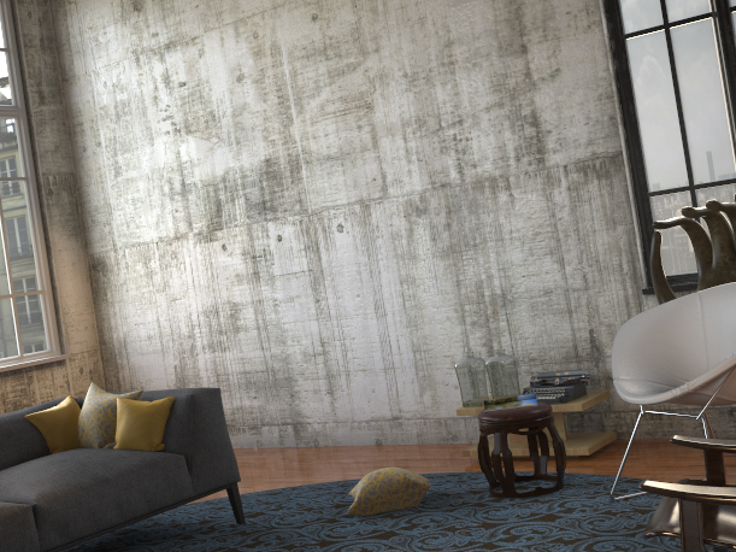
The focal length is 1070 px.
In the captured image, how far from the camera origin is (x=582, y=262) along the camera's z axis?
7.25 meters

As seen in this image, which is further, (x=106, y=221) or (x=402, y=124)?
(x=106, y=221)

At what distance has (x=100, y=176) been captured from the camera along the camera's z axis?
9.67m

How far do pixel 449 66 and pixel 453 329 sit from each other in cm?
189

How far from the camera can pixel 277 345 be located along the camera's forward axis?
28.6ft

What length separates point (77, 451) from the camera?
19.3ft

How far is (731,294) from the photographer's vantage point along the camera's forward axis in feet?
18.5

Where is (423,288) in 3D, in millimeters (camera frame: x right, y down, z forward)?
(404, 92, 7927)

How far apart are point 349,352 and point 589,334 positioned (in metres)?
1.94

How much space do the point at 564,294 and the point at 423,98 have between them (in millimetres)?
1742

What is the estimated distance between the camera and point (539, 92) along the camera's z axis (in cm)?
729

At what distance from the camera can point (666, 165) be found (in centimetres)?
699

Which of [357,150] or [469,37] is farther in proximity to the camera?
[357,150]

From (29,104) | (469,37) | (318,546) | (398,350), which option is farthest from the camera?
(29,104)

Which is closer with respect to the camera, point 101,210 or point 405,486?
point 405,486

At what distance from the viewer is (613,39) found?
7.06 m

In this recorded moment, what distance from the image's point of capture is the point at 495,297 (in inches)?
300

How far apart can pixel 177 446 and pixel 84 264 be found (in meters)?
4.33

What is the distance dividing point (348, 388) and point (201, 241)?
73.2 inches

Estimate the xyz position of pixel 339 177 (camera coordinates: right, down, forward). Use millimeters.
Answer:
(-225, -759, 8235)

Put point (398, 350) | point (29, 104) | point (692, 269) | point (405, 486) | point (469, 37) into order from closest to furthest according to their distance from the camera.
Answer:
point (405, 486) → point (692, 269) → point (469, 37) → point (398, 350) → point (29, 104)

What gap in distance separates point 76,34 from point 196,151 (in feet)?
6.03

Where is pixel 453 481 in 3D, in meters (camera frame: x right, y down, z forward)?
(0.52, 1.26, 6.63)
